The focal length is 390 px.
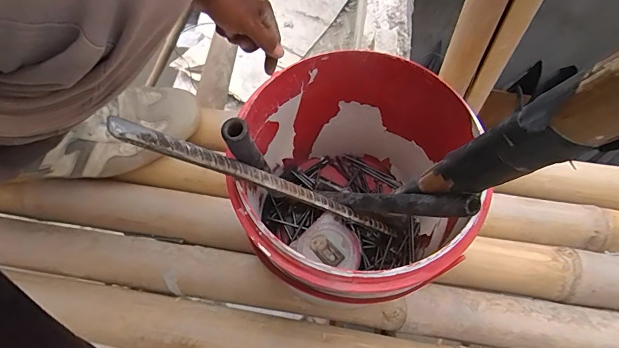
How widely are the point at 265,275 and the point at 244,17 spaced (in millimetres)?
304

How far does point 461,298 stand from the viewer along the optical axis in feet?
1.383

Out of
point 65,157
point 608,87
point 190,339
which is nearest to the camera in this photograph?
point 608,87

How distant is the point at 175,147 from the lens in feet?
0.705

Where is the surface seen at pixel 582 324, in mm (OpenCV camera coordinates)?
(283, 156, 401)

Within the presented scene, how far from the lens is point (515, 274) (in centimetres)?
42.5

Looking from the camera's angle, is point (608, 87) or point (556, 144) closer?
point (608, 87)

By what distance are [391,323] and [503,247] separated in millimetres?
155

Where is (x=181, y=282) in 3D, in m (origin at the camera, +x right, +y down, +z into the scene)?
(-0.140, 0.120, 0.424)

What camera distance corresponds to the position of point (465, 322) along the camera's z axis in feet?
1.337

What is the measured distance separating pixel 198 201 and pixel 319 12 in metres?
1.253

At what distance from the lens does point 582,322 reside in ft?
1.324

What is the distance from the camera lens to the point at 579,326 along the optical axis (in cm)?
40.0

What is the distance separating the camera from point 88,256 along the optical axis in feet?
1.375

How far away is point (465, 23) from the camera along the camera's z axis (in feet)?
1.228

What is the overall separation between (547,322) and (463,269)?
0.306 ft

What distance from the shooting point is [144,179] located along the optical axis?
473mm

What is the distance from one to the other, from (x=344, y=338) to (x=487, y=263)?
17.8 cm

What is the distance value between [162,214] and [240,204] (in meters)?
0.237

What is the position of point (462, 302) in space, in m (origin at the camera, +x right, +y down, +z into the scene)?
(0.165, 0.139, 0.417)

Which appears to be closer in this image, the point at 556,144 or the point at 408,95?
the point at 556,144

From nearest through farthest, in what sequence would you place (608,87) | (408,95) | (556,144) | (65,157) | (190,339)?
1. (608,87)
2. (556,144)
3. (408,95)
4. (190,339)
5. (65,157)
